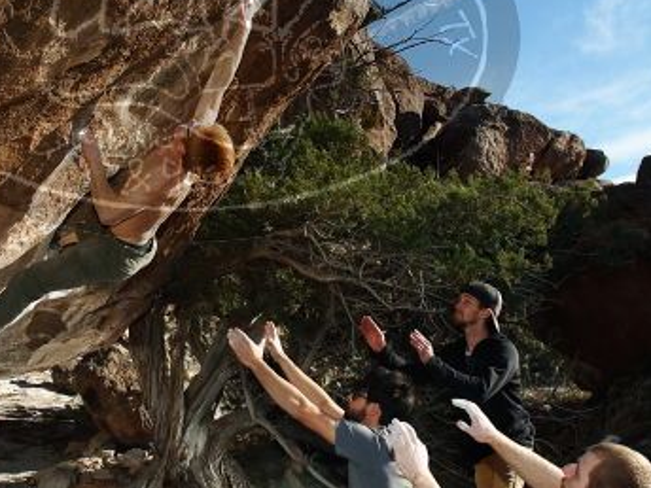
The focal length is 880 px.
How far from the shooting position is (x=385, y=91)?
11.7 m

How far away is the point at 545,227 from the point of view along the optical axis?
897 cm

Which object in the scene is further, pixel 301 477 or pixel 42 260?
pixel 301 477

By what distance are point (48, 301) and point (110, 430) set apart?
3.84 metres

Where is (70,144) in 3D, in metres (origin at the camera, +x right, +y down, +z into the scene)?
(-1.47, -0.58, 4.92)

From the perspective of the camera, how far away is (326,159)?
27.6ft

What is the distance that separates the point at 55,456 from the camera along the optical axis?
1052 cm

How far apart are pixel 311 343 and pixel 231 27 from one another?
3.85 metres

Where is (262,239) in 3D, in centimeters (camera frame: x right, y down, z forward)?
(-59, -4, 804)

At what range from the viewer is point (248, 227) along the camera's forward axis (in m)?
8.03

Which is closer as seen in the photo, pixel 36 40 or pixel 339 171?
pixel 36 40

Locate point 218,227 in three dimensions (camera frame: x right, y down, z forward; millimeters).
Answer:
(-980, -147, 7924)

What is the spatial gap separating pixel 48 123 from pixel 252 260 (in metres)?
3.74

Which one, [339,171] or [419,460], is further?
[339,171]

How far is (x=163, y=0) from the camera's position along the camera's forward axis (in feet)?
15.2

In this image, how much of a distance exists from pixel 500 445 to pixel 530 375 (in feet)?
26.6

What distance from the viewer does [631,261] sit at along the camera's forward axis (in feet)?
31.2

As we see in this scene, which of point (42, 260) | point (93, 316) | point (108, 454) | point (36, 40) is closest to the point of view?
point (36, 40)

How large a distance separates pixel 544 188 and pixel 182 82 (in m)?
5.78

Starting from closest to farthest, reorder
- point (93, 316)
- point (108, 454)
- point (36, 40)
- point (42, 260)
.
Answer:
point (36, 40) < point (42, 260) < point (93, 316) < point (108, 454)

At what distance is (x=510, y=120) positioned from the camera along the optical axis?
48.7ft

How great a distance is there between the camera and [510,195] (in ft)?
29.0

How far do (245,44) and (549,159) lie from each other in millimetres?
10589
